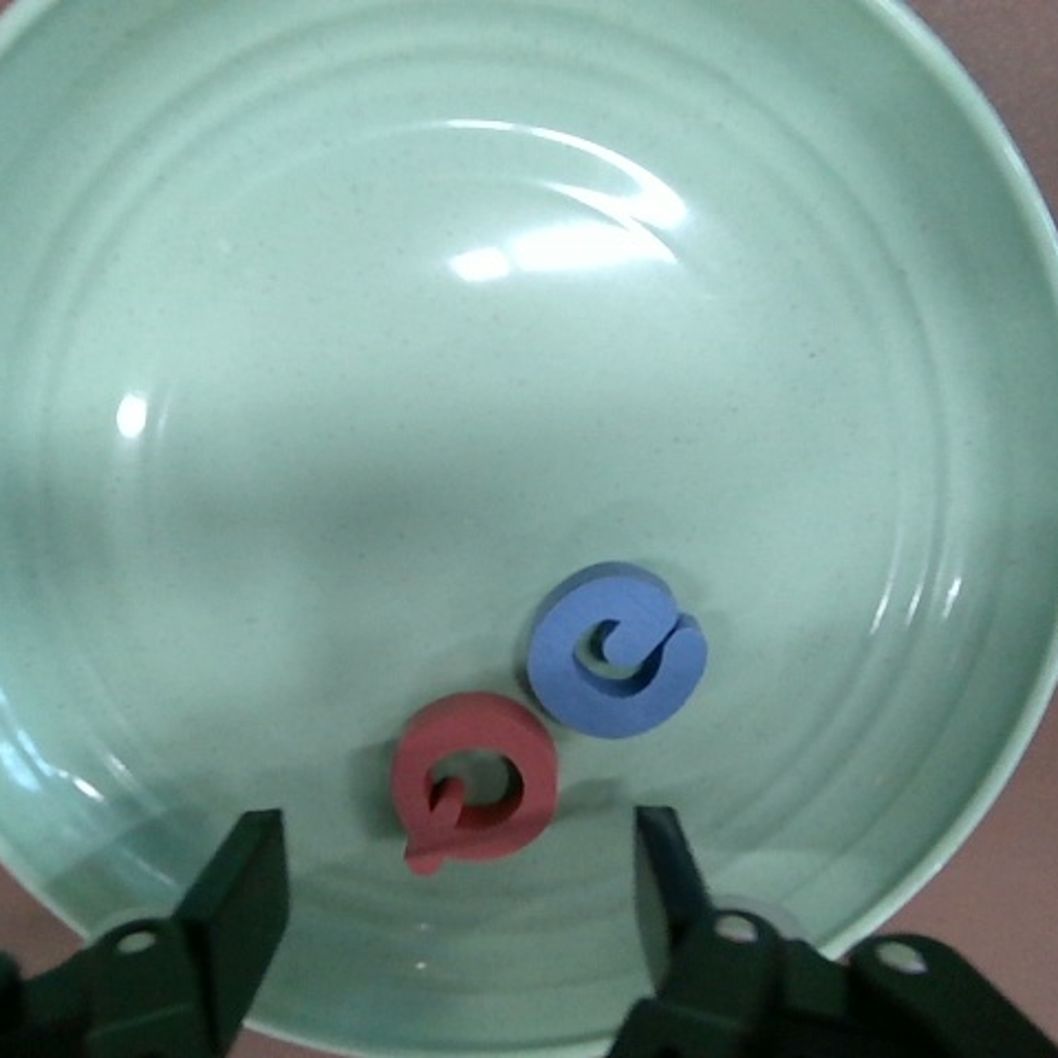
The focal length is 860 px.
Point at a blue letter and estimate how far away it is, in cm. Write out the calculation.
Pixel: (616, 649)
Edge pixels: (543, 708), (675, 602)
Size in the image = sqrt((675 - 543)^2 + (708 - 602)^2) = 169 px
Real size ≈ 3.1 cm
Depth = focal length * real size / size in the image = 860 * 3.1 / 169 = 15.8 cm
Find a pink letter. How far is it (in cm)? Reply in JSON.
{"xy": [477, 783], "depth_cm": 16.8}
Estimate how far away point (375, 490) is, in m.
0.15
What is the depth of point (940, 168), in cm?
12.4
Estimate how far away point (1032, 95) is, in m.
0.14
